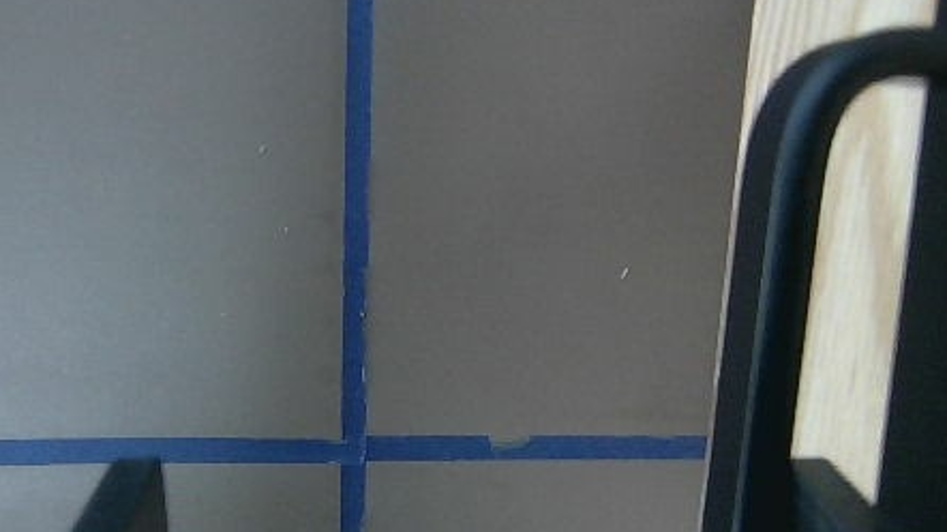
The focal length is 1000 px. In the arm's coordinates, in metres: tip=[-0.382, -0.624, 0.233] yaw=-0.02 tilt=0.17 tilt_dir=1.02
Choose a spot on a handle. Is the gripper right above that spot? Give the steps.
Handle: pixel (750, 376)
Where the gripper would land: (385, 305)
Error right in the picture ~ 0.035 m
Error up in the picture ~ 0.022 m (measured in the arm's xy plane; from this camera angle, the point appears below the landing spot)
Picture right, in the arm's axes = (cos(yaw), sin(yaw)) = (cos(-0.02), sin(-0.02)) = (1.000, -0.020)
Picture up, in the arm's axes = (-sin(yaw), cos(yaw)) = (0.020, 1.000)
Move = error right * picture right + error up * picture up = 0.035 * (1.000, -0.020) + 0.022 * (0.020, 1.000) = (0.035, 0.021) m
Goal = tip + move = (-0.382, -0.624) + (0.035, 0.021) = (-0.347, -0.603) m
Distance to move = sqrt(0.035**2 + 0.021**2) = 0.041 m
Lined up (within 0.02 m)? 0.041 >= 0.02, so no
